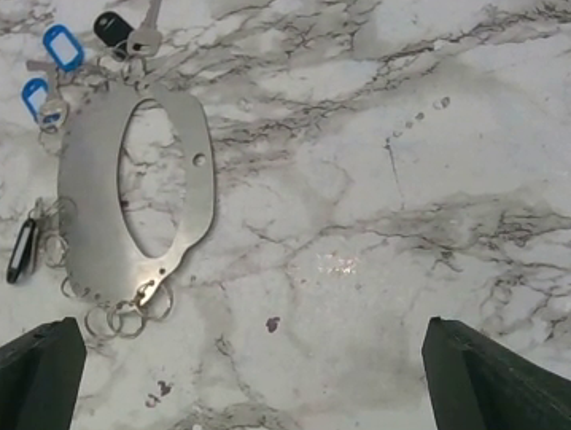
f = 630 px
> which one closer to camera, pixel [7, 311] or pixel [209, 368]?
Pixel [209, 368]
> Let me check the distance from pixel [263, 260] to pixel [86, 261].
12.9 cm
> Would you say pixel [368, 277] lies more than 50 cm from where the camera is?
No
